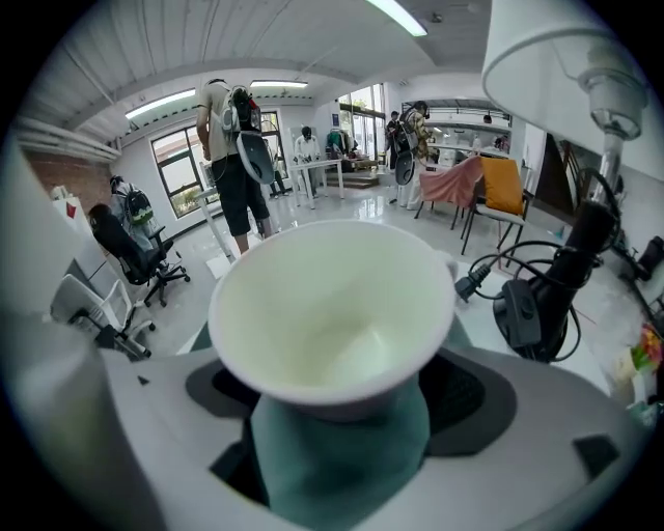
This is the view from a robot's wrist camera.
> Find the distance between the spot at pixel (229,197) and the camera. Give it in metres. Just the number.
1.011
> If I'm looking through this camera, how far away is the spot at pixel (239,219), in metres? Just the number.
1.145
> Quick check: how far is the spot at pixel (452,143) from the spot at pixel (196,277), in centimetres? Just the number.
421.0
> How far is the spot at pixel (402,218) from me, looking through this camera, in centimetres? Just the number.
191.5
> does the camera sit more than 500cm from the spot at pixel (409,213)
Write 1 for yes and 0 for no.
0
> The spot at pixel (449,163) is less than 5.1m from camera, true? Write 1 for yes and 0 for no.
1
